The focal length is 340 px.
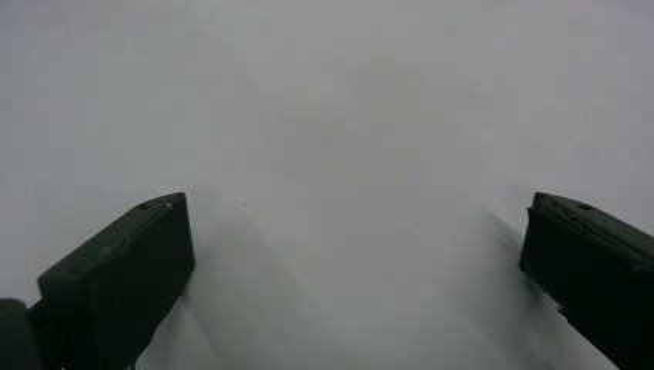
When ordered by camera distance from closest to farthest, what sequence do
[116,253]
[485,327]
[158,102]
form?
1. [116,253]
2. [485,327]
3. [158,102]

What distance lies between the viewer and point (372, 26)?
138 millimetres

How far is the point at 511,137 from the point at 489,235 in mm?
37

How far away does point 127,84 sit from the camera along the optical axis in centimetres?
12.6

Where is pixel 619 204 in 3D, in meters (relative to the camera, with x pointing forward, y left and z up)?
(0.104, -0.091, -0.006)

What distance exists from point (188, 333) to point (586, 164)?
5.23 inches

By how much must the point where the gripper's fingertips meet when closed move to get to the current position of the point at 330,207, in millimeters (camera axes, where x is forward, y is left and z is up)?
(-8, 7, -1)

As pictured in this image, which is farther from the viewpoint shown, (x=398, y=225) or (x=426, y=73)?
(x=426, y=73)

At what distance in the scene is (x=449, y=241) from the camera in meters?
0.099

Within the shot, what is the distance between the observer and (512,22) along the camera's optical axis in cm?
13.8

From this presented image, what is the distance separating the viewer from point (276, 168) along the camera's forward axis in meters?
0.110

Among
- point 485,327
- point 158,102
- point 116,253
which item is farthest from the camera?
point 158,102

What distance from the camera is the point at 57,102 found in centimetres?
12.3

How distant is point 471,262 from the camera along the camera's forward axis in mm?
96

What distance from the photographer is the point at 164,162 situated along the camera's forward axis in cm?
11.1

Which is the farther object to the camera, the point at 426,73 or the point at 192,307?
the point at 426,73

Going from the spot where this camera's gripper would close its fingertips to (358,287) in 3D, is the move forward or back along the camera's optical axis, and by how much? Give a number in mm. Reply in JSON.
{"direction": "back", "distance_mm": 19}

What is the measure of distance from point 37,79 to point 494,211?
0.171m

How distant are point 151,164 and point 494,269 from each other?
0.112 meters

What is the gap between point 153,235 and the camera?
69 millimetres

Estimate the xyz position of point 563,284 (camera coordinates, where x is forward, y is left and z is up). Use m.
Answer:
(0.072, -0.051, -0.022)

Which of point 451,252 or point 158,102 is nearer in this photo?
point 451,252

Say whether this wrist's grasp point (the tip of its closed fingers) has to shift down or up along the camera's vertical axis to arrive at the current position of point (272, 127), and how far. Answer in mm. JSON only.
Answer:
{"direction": "up", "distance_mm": 27}

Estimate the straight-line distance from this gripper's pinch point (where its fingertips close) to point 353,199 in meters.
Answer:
0.007

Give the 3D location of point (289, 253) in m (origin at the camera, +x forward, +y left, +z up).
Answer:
(0.098, 0.011, -0.020)

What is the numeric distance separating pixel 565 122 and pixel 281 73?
10.4 cm

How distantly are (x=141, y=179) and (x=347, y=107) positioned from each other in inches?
2.91
